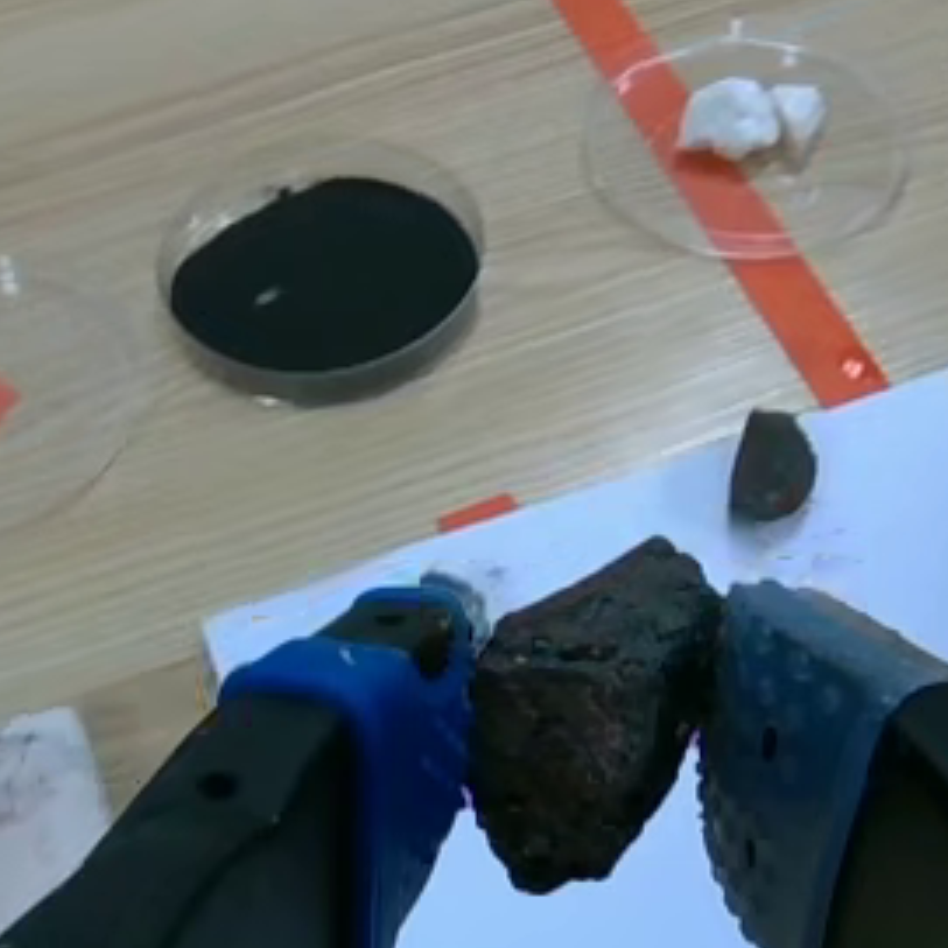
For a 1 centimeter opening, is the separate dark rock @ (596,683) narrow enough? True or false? False.
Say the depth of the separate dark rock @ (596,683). 5.2 inches.
